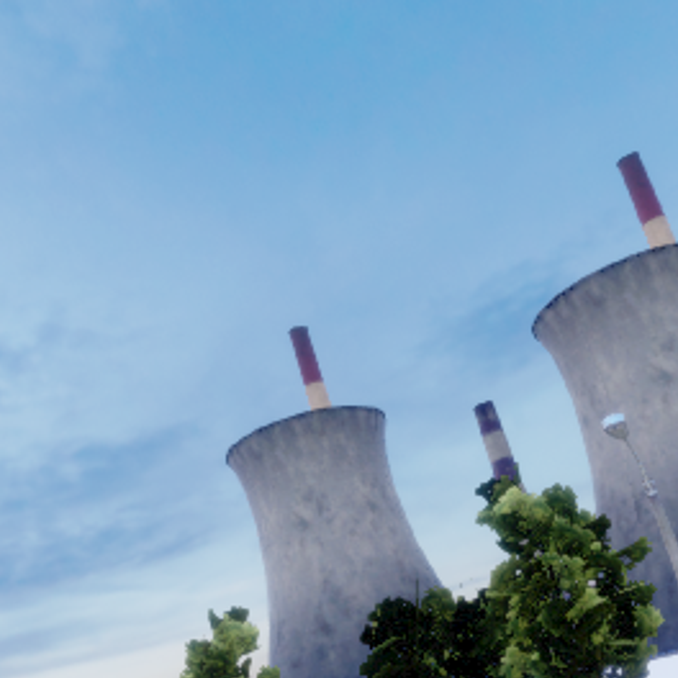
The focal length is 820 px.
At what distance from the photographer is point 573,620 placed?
832 inches

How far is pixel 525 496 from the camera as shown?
78.6ft

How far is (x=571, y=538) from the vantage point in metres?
22.7

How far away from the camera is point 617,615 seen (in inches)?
848

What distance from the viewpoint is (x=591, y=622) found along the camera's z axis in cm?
1974

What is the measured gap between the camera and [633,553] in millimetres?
22241

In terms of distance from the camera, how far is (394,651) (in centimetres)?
2605
